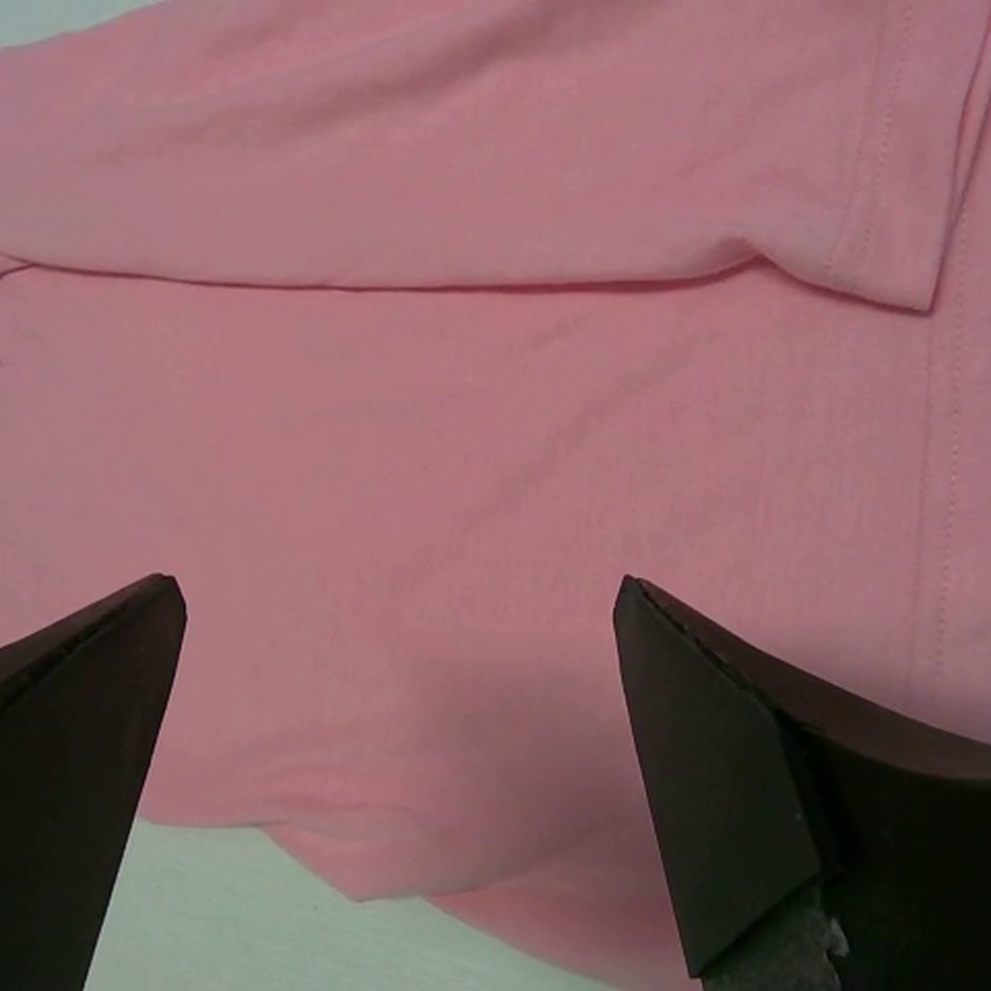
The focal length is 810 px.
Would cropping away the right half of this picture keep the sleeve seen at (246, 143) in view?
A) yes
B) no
A
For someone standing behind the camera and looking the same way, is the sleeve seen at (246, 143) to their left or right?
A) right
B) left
B
